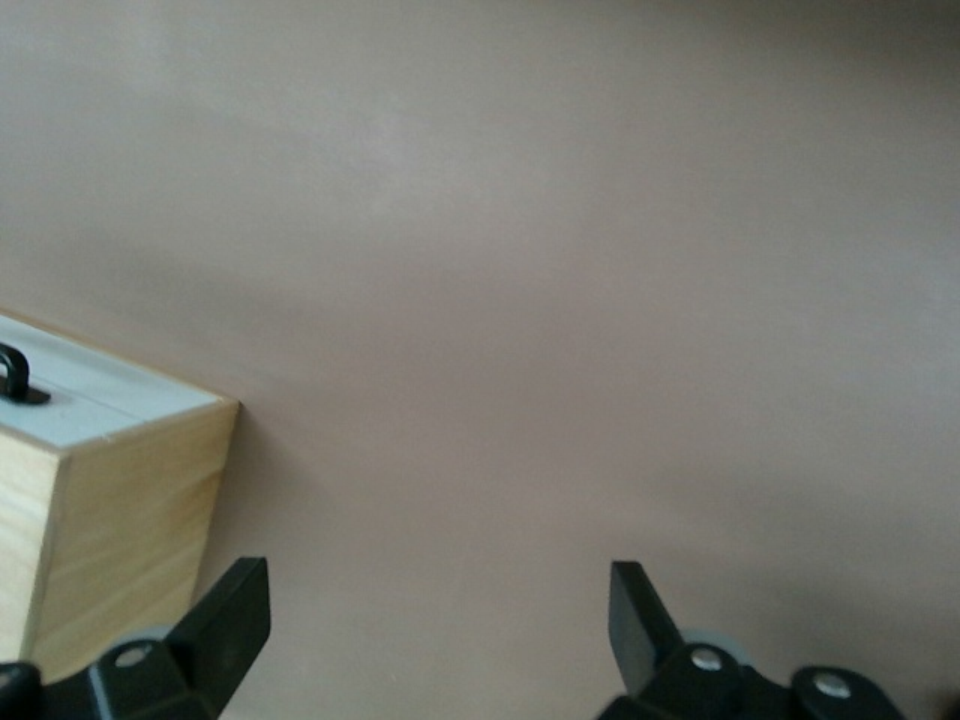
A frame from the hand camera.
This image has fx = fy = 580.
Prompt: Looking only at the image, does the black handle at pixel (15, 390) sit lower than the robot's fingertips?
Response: No

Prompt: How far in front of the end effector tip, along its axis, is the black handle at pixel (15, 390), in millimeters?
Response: ~278 mm

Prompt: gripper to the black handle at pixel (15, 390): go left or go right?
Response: Left

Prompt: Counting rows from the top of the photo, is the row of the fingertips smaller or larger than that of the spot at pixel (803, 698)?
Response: Smaller

